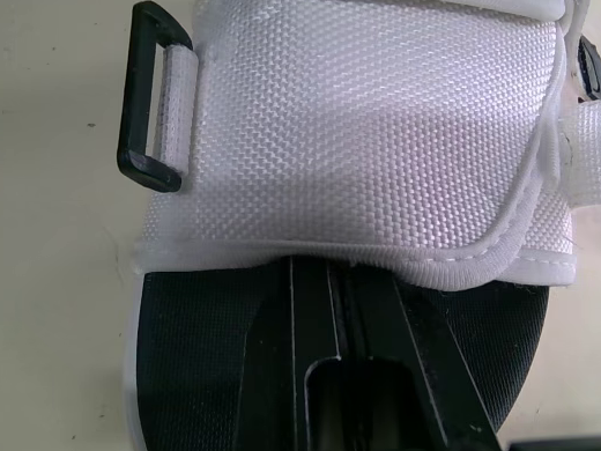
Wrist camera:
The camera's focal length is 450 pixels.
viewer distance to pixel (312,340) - 0.063 metres
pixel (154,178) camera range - 0.084 metres
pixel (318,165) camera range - 0.076 metres
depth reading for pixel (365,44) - 0.082 metres
